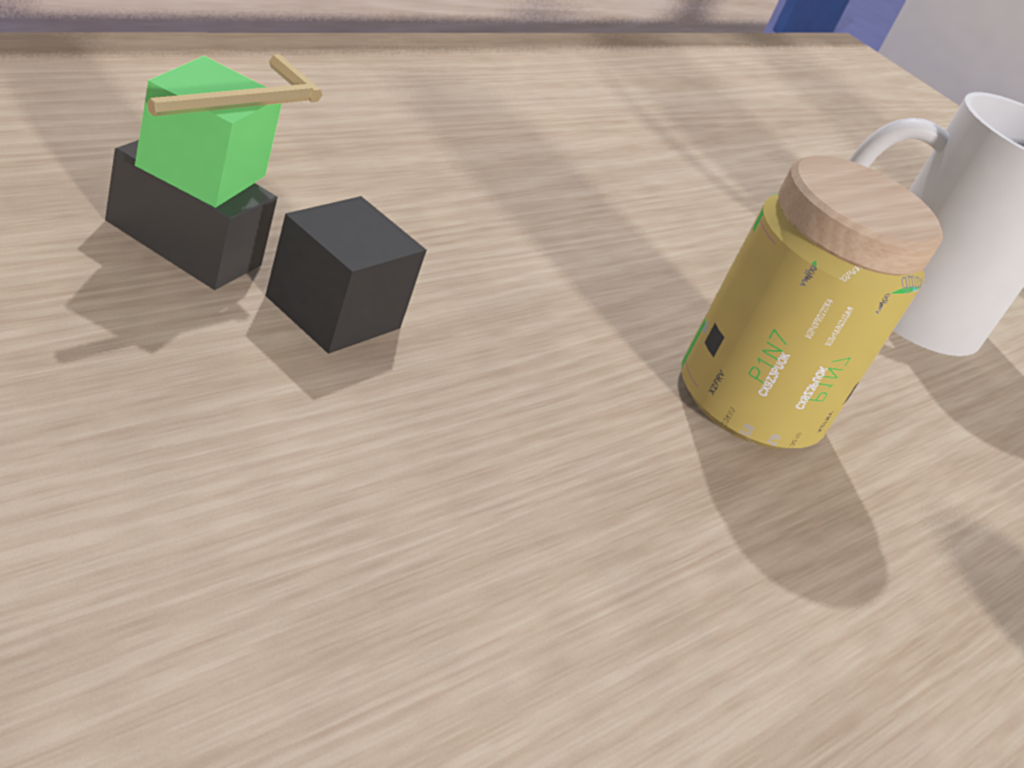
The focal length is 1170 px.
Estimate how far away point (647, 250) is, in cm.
57.9
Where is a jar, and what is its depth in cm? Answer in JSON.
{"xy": [809, 301], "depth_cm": 43.3}
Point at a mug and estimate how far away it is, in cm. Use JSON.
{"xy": [969, 218], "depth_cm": 55.7}
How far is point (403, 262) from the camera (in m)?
0.43
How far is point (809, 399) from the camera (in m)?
0.46
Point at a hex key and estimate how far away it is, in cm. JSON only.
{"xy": [242, 96], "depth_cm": 41.2}
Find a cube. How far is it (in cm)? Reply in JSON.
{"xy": [206, 138], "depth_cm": 41.1}
